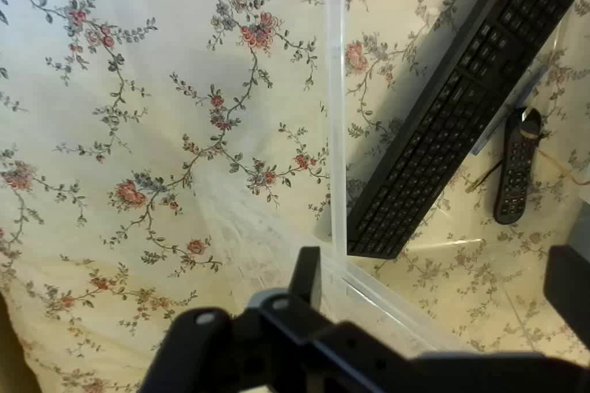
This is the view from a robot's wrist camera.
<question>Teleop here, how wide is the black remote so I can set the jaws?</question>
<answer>It measures about 2 inches.</answer>
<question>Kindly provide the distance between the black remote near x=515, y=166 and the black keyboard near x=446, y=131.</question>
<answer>Best guess: 5 inches.</answer>
